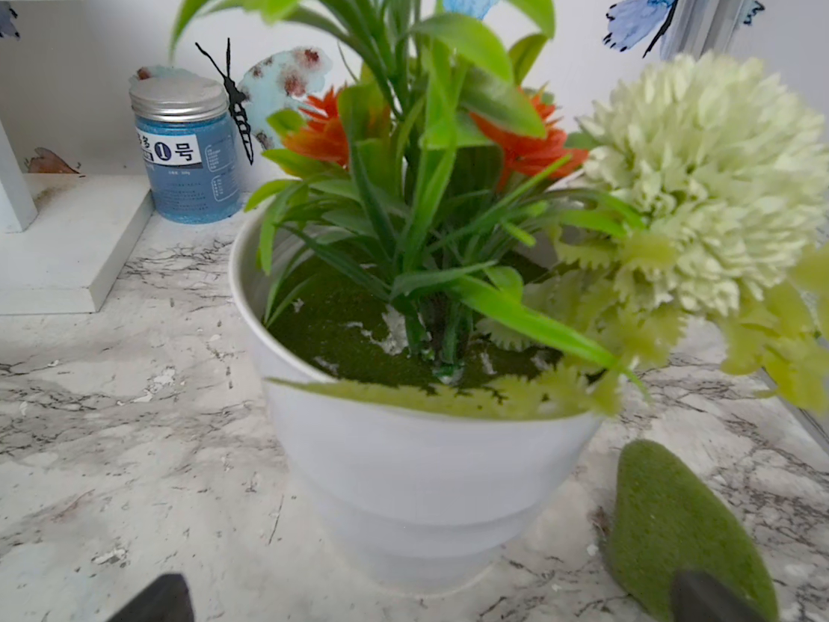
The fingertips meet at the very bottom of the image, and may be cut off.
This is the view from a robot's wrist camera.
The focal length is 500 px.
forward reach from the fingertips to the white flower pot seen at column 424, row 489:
34 millimeters
